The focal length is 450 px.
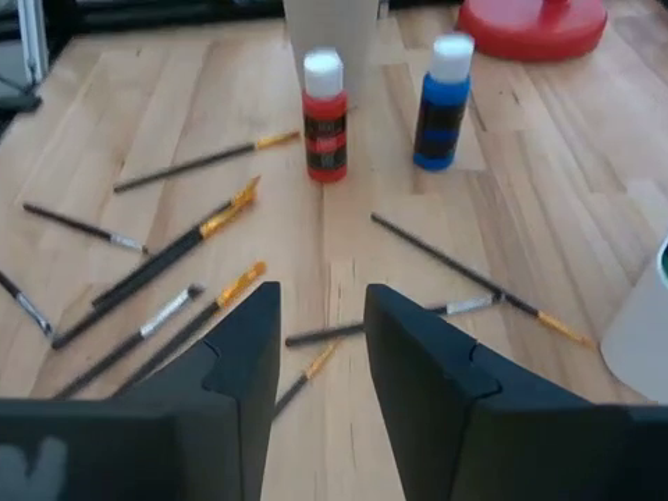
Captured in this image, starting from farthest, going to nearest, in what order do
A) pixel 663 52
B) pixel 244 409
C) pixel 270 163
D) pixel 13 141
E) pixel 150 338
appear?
pixel 663 52
pixel 13 141
pixel 270 163
pixel 150 338
pixel 244 409

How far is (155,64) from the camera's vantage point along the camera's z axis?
0.514 m

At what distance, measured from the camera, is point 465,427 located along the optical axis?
0.063 meters

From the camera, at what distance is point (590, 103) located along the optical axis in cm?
43.7

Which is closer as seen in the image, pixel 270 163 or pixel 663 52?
pixel 270 163

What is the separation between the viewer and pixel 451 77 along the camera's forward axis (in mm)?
322

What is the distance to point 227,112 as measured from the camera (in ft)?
1.465

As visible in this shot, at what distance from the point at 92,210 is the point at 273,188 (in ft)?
0.507

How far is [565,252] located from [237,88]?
347mm

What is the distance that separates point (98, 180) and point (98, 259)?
0.096m

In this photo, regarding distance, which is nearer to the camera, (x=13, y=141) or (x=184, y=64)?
(x=13, y=141)

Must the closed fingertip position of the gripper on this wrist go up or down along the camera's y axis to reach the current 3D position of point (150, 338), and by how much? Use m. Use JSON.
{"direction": "down", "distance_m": 0.039}

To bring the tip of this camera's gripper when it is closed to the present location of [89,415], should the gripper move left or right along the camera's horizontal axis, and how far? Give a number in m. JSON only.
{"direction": "left", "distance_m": 0.017}

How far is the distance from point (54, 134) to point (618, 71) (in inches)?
22.27

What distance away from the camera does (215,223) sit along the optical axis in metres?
0.342

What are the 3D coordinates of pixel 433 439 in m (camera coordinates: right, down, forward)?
(0.015, 0.030, 0.072)

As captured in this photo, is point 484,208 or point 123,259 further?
point 484,208

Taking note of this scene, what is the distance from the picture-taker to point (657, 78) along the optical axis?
18.07 inches

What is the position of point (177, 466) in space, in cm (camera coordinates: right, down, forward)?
(-1.2, 1.6, 3.3)

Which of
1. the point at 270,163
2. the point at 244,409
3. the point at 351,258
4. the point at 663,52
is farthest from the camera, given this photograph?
the point at 663,52

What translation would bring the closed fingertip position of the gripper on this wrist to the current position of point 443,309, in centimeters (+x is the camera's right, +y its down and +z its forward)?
(6.9, 1.9, 18.6)

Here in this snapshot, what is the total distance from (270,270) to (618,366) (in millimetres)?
216

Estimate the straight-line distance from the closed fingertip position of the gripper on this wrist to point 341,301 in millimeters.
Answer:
195

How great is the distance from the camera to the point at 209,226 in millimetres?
339

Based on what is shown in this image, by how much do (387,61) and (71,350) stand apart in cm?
41.6

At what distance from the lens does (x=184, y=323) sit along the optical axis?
29.3cm

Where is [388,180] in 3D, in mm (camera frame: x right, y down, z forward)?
(44, -58, 378)
